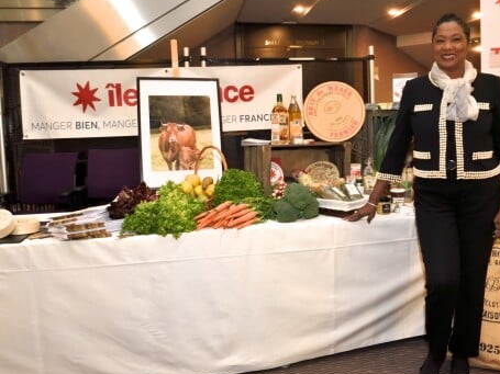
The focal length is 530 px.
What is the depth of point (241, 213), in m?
2.566
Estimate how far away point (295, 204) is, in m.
2.686
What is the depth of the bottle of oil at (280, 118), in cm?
322.9
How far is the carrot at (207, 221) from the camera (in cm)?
252.9
